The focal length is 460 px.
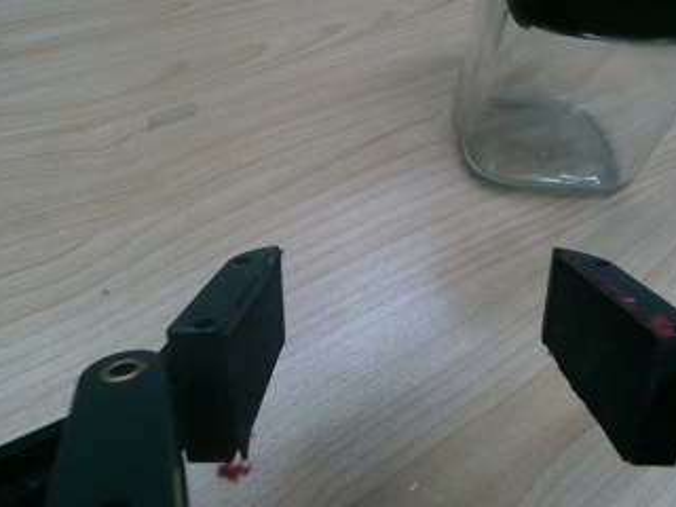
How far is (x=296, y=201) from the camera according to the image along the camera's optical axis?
0.179 m

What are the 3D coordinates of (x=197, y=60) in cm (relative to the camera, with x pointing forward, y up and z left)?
(23.8, 9.8, 7.1)

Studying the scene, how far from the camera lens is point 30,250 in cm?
16.4

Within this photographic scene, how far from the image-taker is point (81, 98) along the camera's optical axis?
216 millimetres

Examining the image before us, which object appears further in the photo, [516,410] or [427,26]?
[427,26]

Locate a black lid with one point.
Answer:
(639, 13)

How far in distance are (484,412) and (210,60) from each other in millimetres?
210

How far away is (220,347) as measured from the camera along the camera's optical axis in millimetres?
69

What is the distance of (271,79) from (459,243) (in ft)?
0.424

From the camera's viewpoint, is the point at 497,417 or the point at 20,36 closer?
the point at 497,417

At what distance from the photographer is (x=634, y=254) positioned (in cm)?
16.3

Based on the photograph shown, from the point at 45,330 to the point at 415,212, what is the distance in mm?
128

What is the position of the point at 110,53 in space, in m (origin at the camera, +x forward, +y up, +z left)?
(0.239, 0.101, 0.114)

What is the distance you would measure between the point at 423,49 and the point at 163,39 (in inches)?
5.48

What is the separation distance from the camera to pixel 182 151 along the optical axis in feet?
0.642

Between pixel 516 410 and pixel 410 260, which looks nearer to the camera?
pixel 516 410

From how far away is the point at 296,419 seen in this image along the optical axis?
5.03 inches

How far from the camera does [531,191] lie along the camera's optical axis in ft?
0.601
